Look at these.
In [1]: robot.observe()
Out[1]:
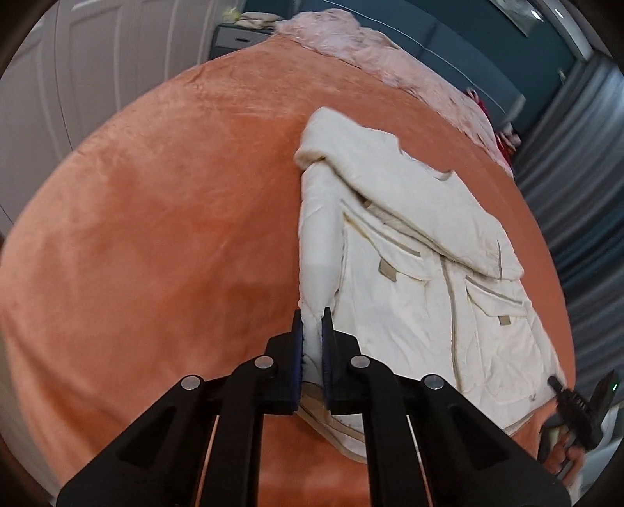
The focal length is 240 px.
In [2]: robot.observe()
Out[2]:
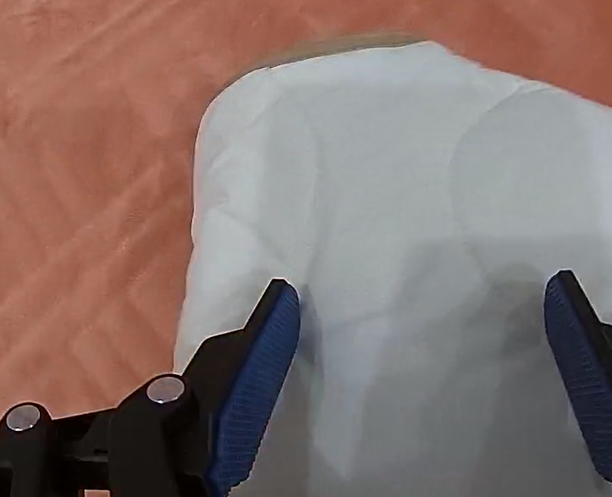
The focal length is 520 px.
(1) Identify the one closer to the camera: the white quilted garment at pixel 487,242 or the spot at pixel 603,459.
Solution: The spot at pixel 603,459.
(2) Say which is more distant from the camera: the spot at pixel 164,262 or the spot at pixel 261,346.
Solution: The spot at pixel 164,262.
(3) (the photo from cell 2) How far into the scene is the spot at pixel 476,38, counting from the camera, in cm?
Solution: Approximately 23.7 centimeters.
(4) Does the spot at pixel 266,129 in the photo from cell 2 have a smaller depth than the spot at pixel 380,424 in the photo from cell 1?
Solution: No.
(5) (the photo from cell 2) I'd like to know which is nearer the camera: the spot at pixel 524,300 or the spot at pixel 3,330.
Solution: The spot at pixel 524,300.
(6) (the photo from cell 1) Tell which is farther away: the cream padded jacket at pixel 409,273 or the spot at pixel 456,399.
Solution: The cream padded jacket at pixel 409,273.
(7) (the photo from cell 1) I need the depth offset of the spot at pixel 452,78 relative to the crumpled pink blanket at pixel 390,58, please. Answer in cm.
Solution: Approximately 20.3 centimeters.
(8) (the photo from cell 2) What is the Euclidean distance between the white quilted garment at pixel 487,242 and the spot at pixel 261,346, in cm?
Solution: Approximately 7.7 centimeters.
